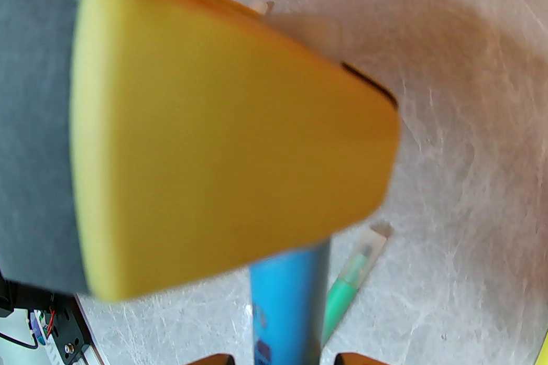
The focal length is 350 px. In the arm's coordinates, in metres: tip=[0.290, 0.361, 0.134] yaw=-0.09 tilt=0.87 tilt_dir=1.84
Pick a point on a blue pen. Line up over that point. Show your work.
Blue pen: at (288, 294)
Where the gripper would land: (282, 357)
Offset right in the picture ≈ 0.008 m
Offset up in the picture ≈ 0.018 m
Picture right, in the arm's axes = (cos(yaw), sin(yaw)) = (cos(-0.09), sin(-0.09)) = (0.996, -0.090)
Picture up, in the arm's axes = (-sin(yaw), cos(yaw)) = (0.090, 0.996)
Move = offset right × picture right + offset up × picture up = 0.008 × (0.996, -0.090) + 0.018 × (0.090, 0.996) = (0.010, 0.017) m
Target = tip + move = (0.290, 0.361) + (0.010, 0.017) = (0.300, 0.378) m
Distance to move = √(0.010² + 0.017²) = 0.01972 m
Lined up to begin with (within 0.02 m)? 0.01972 < 0.02, so yes
